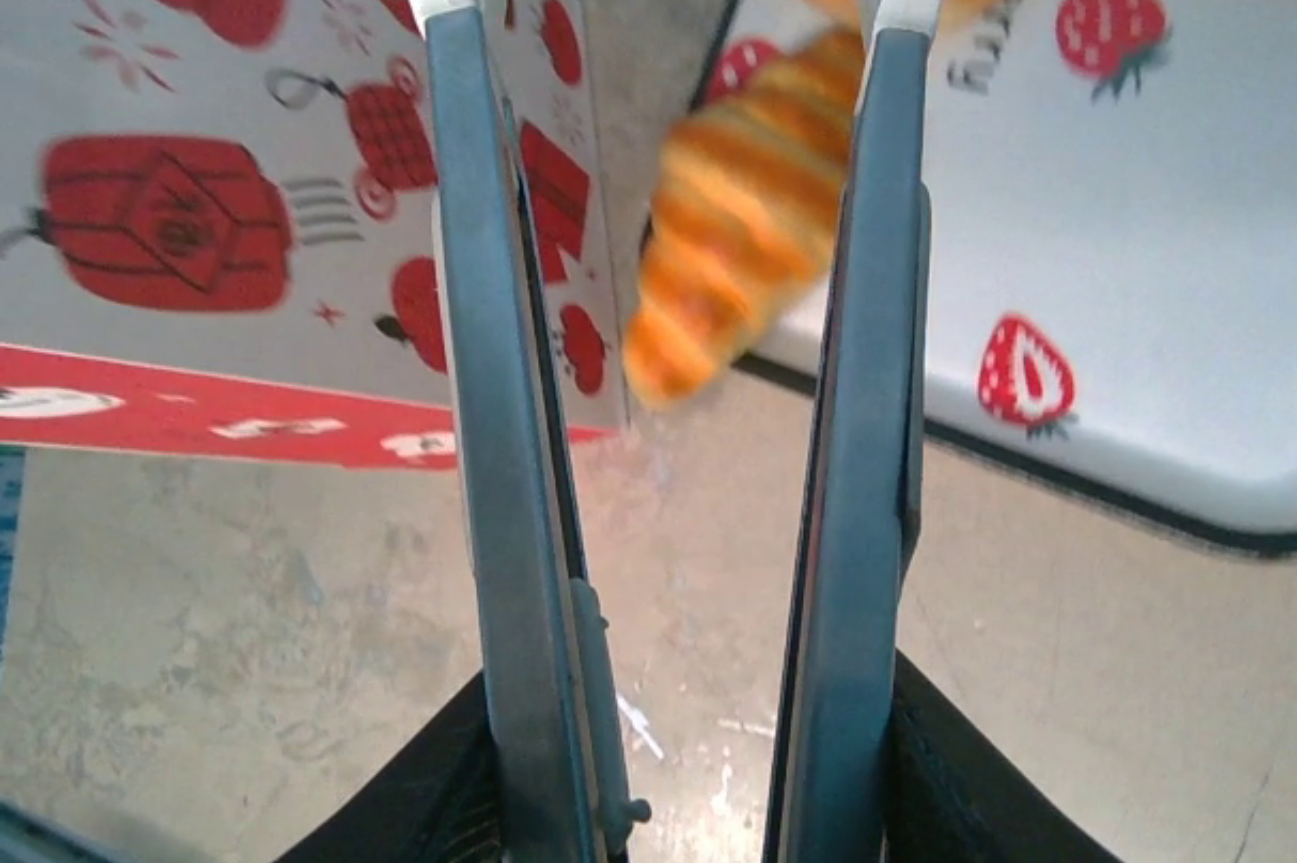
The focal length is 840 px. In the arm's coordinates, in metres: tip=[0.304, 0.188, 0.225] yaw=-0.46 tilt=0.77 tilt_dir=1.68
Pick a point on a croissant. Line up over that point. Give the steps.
Croissant: at (738, 216)
Spot straight below the gripper: (696, 688)
Offset right in the image: about -0.067 m, ignoring height (the point only appears right of the landing spot because of the viewpoint)
Offset up in the image: about 0.122 m
Image right, in the arm's axes = (cos(yaw), sin(yaw)) = (cos(-0.46), sin(-0.46)) = (0.896, -0.444)
Image up, in the arm's axes = (-sin(yaw), cos(yaw)) = (0.444, 0.896)
Move = offset right * image right + offset up * image up = -0.067 * (0.896, -0.444) + 0.122 * (0.444, 0.896) = (-0.006, 0.139) m
New position = tip + move = (0.304, 0.188) + (-0.006, 0.139) = (0.298, 0.327) m
Length of the move = sqrt((-0.006)^2 + 0.139^2) = 0.139 m
Lined up before the move (within 0.02 m)? 0.139 >= 0.02, so no
